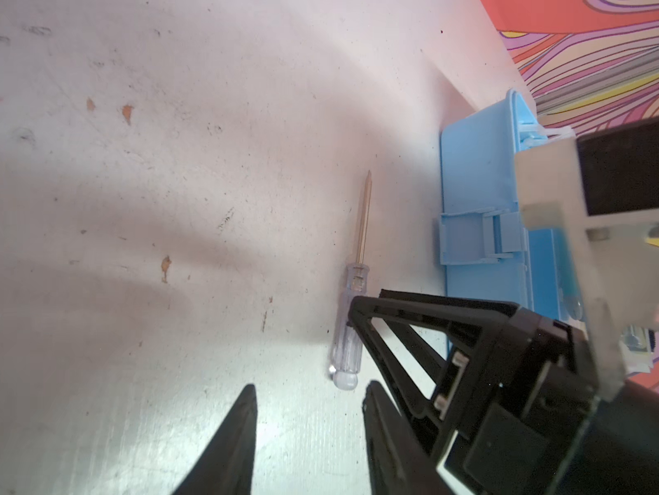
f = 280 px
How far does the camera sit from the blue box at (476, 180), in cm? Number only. 28.2
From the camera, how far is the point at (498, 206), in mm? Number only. 262
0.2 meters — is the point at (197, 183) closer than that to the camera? yes
